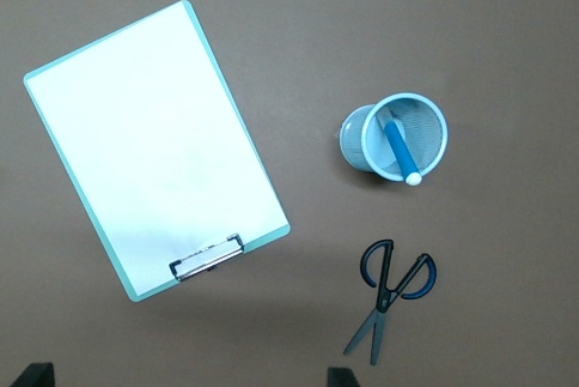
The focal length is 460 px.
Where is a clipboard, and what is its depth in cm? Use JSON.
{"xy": [139, 112], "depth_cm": 56.2}
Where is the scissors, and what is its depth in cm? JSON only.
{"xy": [385, 296], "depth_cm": 58.2}
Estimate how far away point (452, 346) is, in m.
0.594
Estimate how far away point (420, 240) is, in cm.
58.0
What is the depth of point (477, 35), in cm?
55.6
